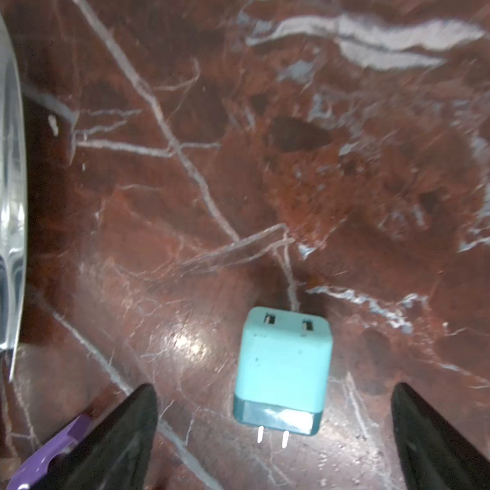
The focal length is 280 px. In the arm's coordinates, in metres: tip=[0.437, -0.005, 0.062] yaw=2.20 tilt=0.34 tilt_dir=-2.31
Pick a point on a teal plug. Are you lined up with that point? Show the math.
Teal plug: at (287, 339)
Spot straight below the gripper: (275, 360)
Offset right in the picture ≈ 0.005 m
Offset up in the picture ≈ 0.009 m
Picture right, in the arm's axes = (cos(yaw), sin(yaw)) = (cos(2.20), sin(2.20)) = (-0.589, 0.808)
Picture up, in the arm's axes = (-sin(yaw), cos(yaw)) = (-0.808, -0.589)
Move = offset right × picture right + offset up × picture up = 0.005 × (-0.589, 0.808) + 0.009 × (-0.808, -0.589) = (-0.010, -0.001) m
New position = tip + move = (0.437, -0.005) + (-0.010, -0.001) = (0.427, -0.006) m
Distance to move = √((-0.010)² + (-0.001)²) = 0.010 m
Lined up (within 0.02 m)? 0.010 < 0.02, so yes
